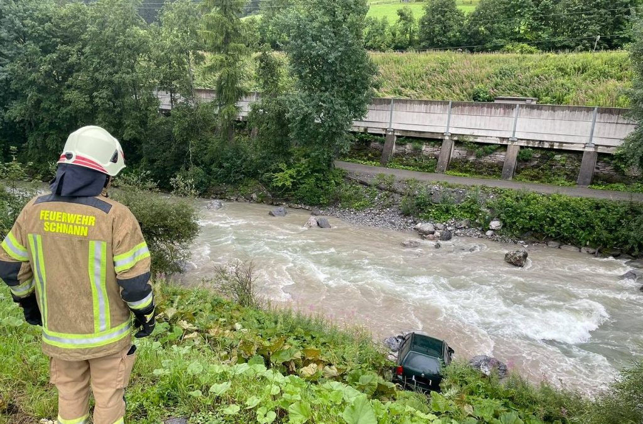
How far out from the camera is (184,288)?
33.8 feet

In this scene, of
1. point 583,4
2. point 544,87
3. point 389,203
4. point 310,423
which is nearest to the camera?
point 310,423

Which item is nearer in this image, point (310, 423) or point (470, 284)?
point (310, 423)

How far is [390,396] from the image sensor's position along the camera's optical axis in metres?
5.66

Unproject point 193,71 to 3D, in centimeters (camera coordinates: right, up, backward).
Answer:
(-814, 896, -2747)

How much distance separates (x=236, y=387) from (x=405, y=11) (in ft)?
140

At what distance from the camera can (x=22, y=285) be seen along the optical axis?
304cm

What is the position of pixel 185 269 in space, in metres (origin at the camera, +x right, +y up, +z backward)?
(-4.48, -1.88, -14.20)

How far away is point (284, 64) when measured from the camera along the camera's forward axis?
2436cm

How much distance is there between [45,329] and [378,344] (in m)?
7.08

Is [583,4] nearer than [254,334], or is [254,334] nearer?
[254,334]

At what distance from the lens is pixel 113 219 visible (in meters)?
2.82

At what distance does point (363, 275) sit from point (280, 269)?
2815 millimetres

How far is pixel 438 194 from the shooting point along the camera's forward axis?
2030 centimetres

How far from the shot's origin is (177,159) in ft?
82.2

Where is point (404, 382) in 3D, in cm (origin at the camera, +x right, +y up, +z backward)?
(155, -318, -805)

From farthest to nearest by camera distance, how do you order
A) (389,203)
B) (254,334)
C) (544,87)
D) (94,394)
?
(544,87) > (389,203) > (254,334) > (94,394)

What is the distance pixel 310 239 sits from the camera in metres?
17.9

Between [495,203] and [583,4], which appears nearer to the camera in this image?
[495,203]

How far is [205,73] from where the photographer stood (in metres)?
23.1

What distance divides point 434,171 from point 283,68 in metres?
12.5

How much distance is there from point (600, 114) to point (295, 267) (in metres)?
15.8

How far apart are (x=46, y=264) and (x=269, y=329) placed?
4687mm
